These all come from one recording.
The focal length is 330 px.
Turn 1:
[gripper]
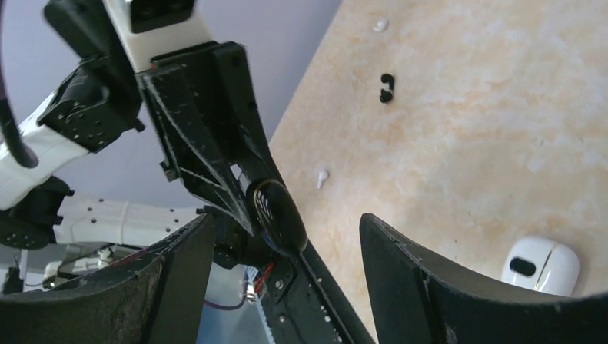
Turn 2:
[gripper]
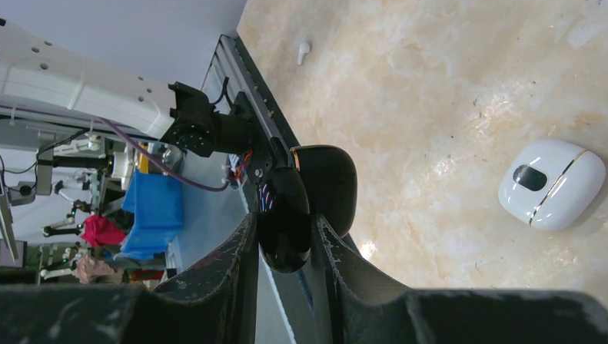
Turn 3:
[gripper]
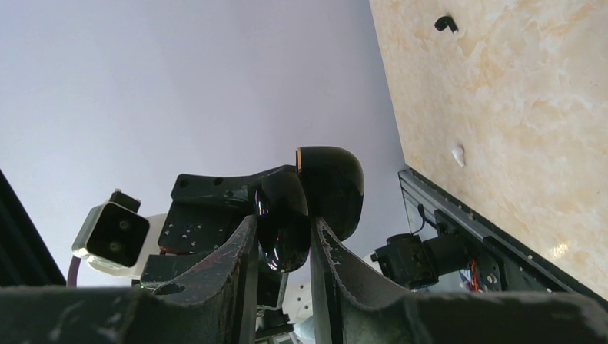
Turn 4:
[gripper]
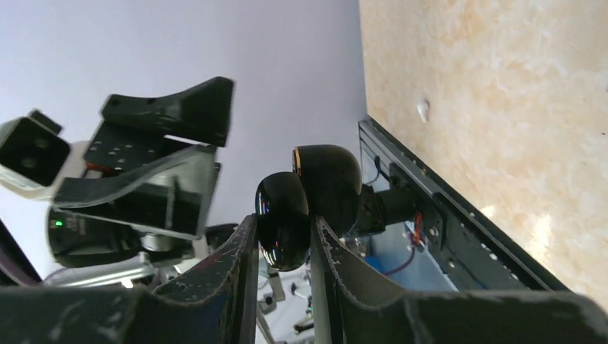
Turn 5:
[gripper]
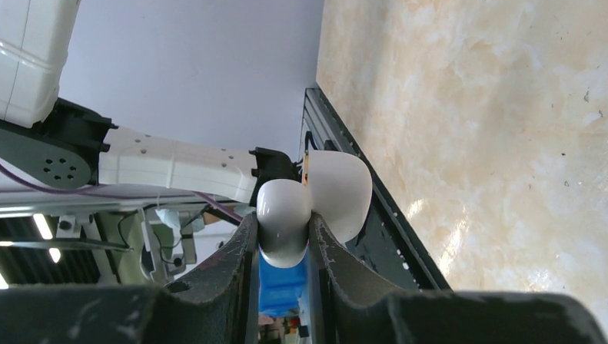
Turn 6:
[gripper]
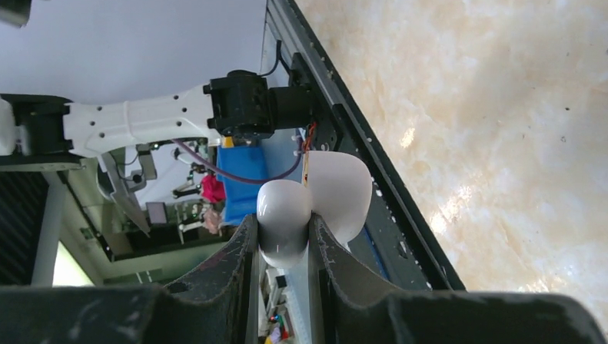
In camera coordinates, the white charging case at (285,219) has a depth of 12.6 cm.
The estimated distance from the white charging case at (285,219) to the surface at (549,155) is 16.3 cm.
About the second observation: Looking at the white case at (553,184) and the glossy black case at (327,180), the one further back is the white case.
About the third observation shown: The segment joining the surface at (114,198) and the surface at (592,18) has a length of 37.8 cm.
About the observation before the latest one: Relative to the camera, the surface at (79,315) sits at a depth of 3.2 cm.
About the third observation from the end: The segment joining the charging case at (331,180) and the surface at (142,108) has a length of 18.0 cm.
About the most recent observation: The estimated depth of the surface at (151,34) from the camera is 66.0 cm.
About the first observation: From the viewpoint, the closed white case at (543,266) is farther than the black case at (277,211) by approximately 4.5 cm.
